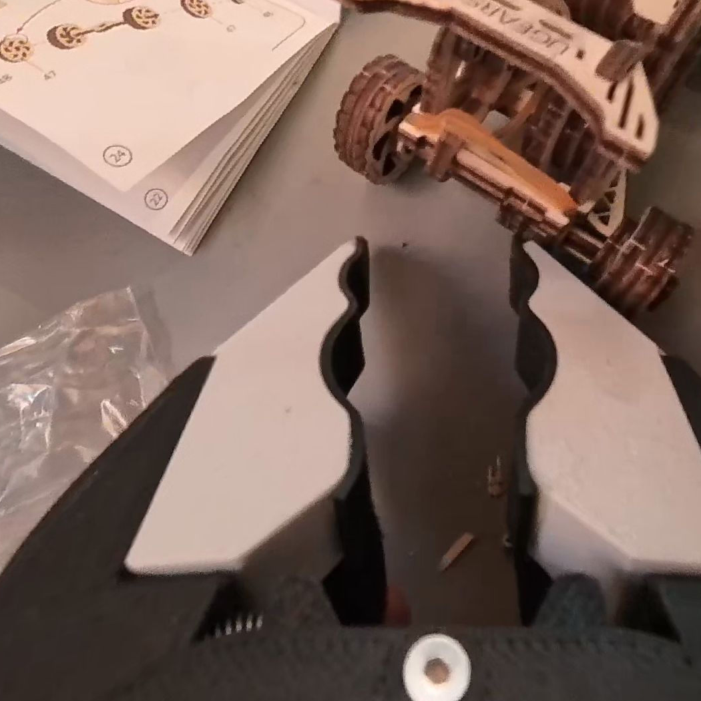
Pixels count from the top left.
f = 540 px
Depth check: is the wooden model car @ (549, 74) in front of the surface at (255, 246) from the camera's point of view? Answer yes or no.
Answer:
yes
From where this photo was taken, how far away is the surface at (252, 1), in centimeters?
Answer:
The surface at (252, 1) sits about 16.8 cm away.
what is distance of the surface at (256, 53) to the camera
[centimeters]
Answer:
Somewhere near 15.9 cm.
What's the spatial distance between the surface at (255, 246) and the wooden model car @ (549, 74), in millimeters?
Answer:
I get 111 mm.
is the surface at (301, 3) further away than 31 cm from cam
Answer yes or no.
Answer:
no
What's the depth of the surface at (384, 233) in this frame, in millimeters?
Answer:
Roughly 157 mm.
